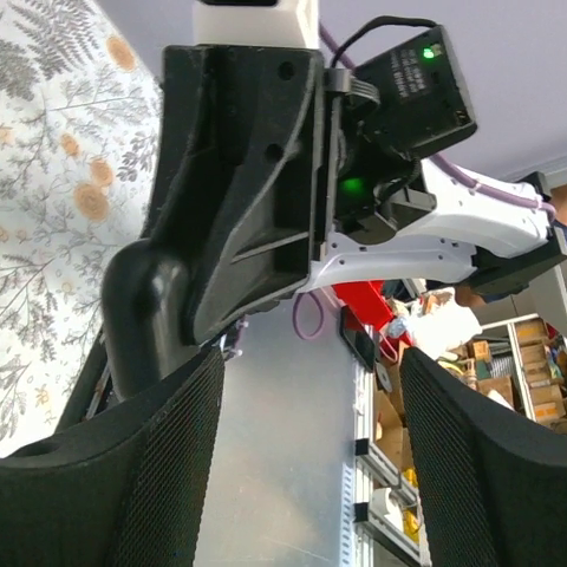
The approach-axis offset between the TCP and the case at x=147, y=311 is 1.6 cm.
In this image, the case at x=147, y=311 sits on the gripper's left.
